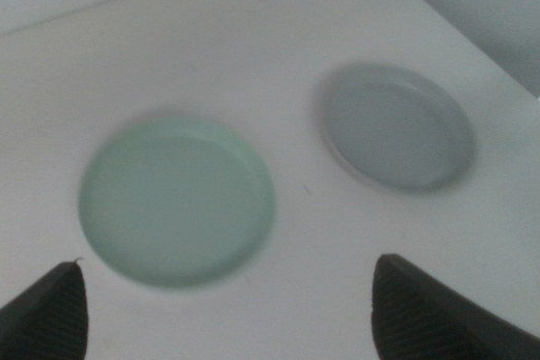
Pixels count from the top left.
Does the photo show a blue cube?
No

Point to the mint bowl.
<177, 201>

